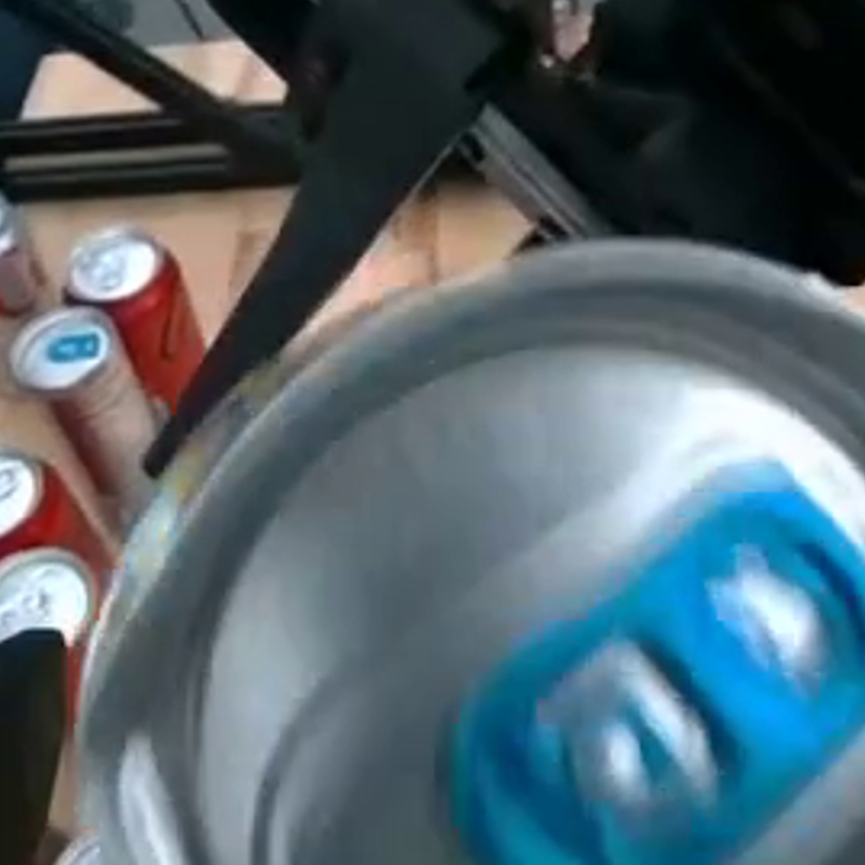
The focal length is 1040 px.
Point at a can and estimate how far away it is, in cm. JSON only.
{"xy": [69, 364], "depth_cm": 49.2}
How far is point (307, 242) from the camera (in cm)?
16.3
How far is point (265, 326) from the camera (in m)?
0.163
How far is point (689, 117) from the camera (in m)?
0.163
